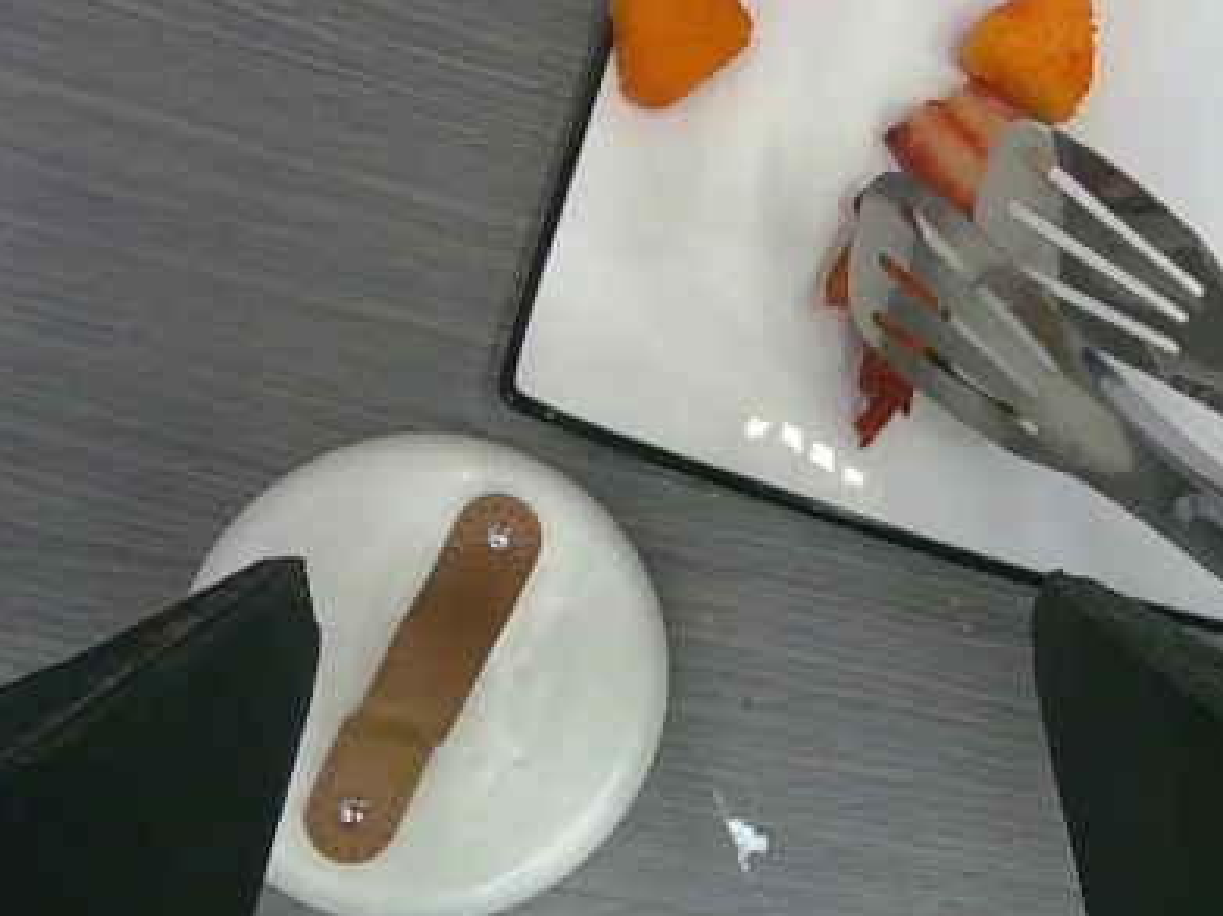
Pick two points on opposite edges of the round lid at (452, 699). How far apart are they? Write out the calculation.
True size ≈ 10.4 cm
Edge pixels: (386, 439), (506, 908)
Size in the image = √((506 - 386)² + (908 - 439)²) = 484 px
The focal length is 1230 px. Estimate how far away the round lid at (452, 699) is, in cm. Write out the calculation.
Depth = focal length · true size / size in the image = 1230 · 10.4 / 484 = 26.4 cm
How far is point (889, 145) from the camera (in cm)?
30.8
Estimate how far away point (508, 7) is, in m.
0.31
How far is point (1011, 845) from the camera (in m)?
0.31
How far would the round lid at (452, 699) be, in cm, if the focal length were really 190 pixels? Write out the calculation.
Depth = focal length · true size / size in the image = 190 · 10.4 / 484 = 4.1 cm
